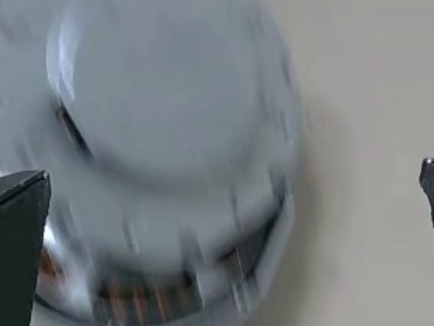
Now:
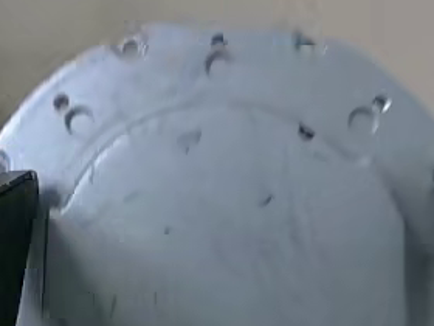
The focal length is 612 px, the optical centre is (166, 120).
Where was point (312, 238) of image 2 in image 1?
[181, 149]
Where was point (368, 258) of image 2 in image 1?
[212, 175]
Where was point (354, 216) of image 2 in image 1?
[214, 145]
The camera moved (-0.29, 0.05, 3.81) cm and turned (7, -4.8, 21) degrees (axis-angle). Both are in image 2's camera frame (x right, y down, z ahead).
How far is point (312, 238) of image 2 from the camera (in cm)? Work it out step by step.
Same point in image 1: (181, 149)
Lens distortion: small
With the camera's turn undone = (181, 149) rotated by (-7, 4.8, -21) degrees = (255, 207)
Disparity in x = 255 - 312 = -57 px
Pixels from centre = 255 - 166 = 89 px
Depth = (focal length · move right - pixels from centre · move ahead) / disparity = (612 · (-0.29) - 89 · 3.81) / (-57) = (-177.48 - 339.09) / (-57) = -516.57 / (-57) = 9.1 cm
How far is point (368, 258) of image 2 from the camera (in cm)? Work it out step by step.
Same point in image 1: (212, 175)
Lens distortion: small
With the camera's turn undone = (212, 175) rotated by (-7, 4.8, -21) degrees = (295, 221)
Disparity in x = 295 - 368 = -73 px
Pixels from centre = 295 - 166 = 129 px
Depth = (focal length · move right - pixels from centre · move ahead) / disparity = (612 · (-0.29) - 129 · 3.81) / (-73) = (-177.48 - 491.49) / (-73) = -668.97 / (-73) = 9.2 cm
